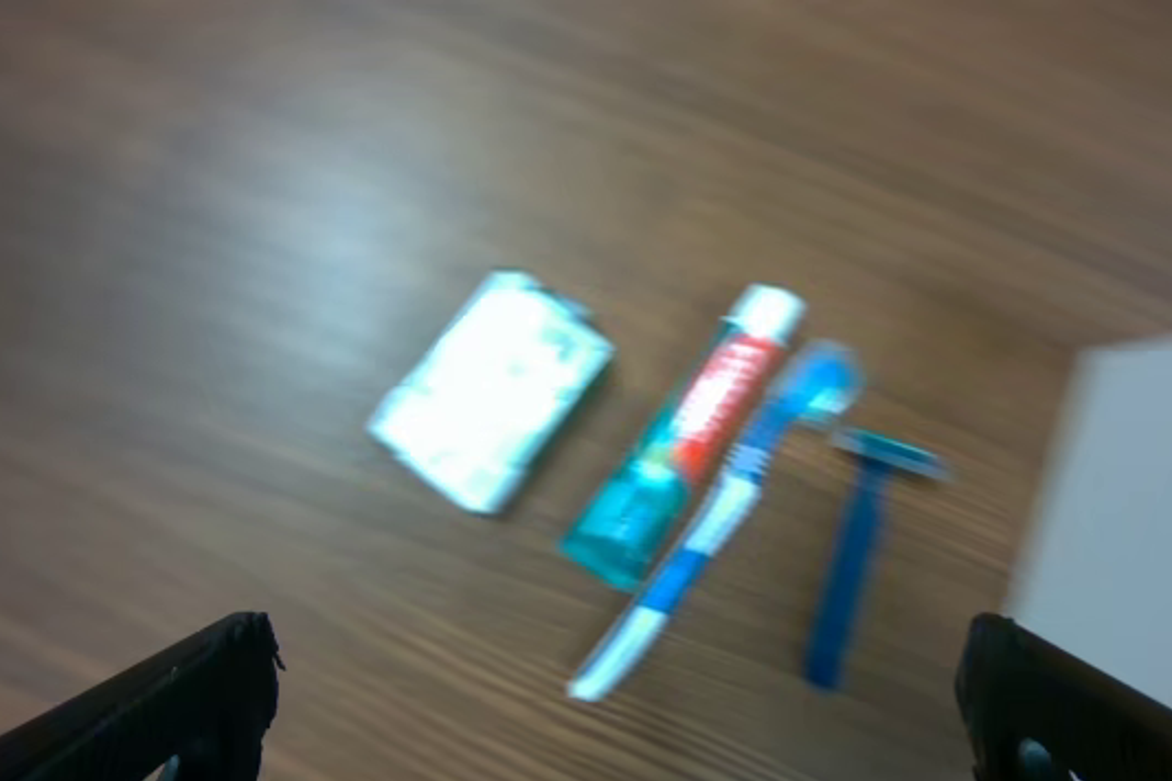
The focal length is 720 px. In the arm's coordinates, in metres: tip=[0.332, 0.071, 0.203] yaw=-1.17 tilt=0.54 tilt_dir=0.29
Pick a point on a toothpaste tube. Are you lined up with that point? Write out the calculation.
Toothpaste tube: pixel (613, 538)
Where the gripper would land: (586, 515)
Gap right in the image ≈ 0.011 m
Gap up in the image ≈ -0.010 m
Image right, in the arm's axes = (cos(yaw), sin(yaw)) = (cos(-1.17), sin(-1.17)) = (0.390, -0.921)
Image up, in the arm's axes = (-sin(yaw), cos(yaw)) = (0.921, 0.390)
Move = gap right * image right + gap up * image up = 0.011 * (0.390, -0.921) + (-0.010) * (0.921, 0.390) = (-0.005, -0.014) m
New position = tip + move = (0.332, 0.071) + (-0.005, -0.014) = (0.327, 0.057) m
Length of the move = sqrt((-0.005)^2 + (-0.014)^2) = 0.015 m
Lined up (within 0.02 m)? 0.015 < 0.02, so yes
